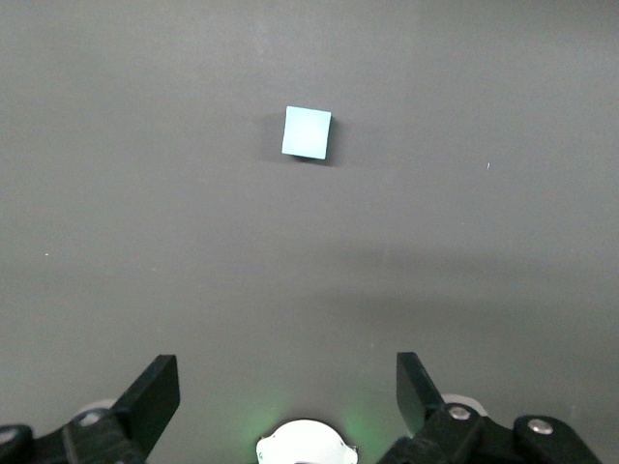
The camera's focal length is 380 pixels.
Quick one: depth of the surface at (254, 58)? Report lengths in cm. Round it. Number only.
53
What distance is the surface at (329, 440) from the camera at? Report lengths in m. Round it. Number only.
0.67
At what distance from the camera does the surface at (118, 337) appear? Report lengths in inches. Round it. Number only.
26
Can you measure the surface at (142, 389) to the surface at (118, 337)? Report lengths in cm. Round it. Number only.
63
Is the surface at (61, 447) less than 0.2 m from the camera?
yes
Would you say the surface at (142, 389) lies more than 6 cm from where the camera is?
yes
